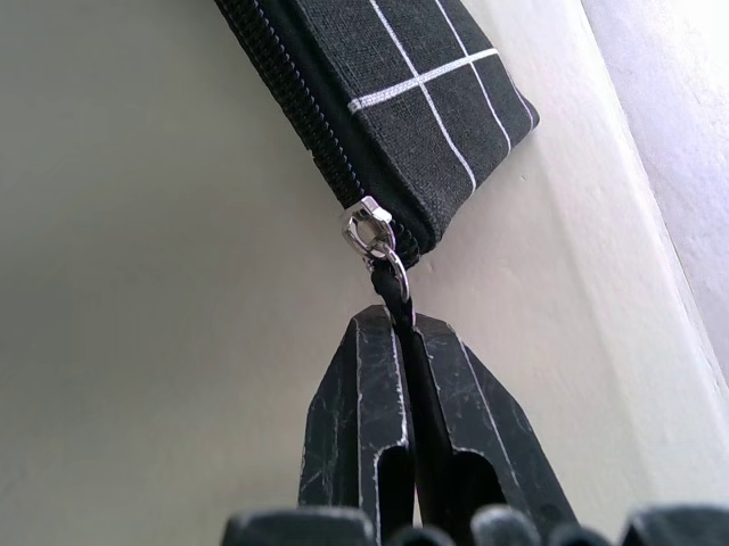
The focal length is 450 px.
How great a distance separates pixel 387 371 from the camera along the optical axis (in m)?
0.069

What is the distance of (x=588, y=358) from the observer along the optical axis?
16.0cm

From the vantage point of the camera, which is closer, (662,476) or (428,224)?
(428,224)

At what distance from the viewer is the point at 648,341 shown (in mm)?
173

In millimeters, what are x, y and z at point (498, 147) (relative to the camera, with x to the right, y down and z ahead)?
(43, -38, 137)

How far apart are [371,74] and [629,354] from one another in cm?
14.1

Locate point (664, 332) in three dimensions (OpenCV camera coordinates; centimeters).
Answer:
(12.2, 2.4, 17.8)

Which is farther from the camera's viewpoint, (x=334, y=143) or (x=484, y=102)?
(x=484, y=102)

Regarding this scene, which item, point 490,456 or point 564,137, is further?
point 564,137

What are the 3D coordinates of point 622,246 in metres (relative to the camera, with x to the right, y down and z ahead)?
(0.105, -0.010, 0.178)

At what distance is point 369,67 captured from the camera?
0.101 meters

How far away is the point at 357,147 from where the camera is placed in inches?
3.69

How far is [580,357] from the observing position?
15.9 cm

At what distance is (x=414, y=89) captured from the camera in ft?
0.365

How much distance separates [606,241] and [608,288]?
0.019m

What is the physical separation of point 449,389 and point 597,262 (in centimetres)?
13.2

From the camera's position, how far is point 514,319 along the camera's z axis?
5.96 inches

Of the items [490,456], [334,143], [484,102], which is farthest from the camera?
[484,102]

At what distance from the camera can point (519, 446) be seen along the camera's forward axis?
0.199 ft

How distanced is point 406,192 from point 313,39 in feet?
0.121

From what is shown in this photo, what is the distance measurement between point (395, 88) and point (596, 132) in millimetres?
122

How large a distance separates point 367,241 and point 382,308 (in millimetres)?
14

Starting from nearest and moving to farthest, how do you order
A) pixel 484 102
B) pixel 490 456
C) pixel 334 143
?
pixel 490 456
pixel 334 143
pixel 484 102
